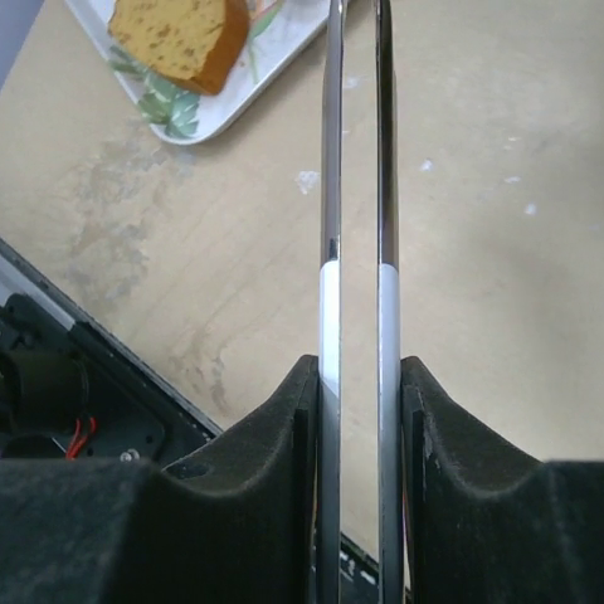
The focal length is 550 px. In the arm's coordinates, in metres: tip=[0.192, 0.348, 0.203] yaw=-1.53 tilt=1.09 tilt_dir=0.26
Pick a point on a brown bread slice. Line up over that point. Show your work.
Brown bread slice: pixel (176, 32)
Going straight down, the gripper lands at: (487, 380)
Error right in the picture ≈ -0.206 m
Error up in the picture ≈ 0.252 m
Picture right, in the arm's axes = (cos(yaw), sin(yaw)) = (cos(-1.53), sin(-1.53)) = (0.041, -0.999)
Picture up, in the arm's axes = (-sin(yaw), cos(yaw)) = (0.999, 0.041)
Move = error right × picture right + error up × picture up = -0.206 × (0.041, -0.999) + 0.252 × (0.999, 0.041) = (0.243, 0.216) m
Goal = tip + move = (0.192, 0.348) + (0.243, 0.216) = (0.435, 0.564) m
Distance to move = √(0.243² + 0.216²) = 0.325 m
Lined up to begin with (within 0.02 m)? 0.325 ≥ 0.02, so no
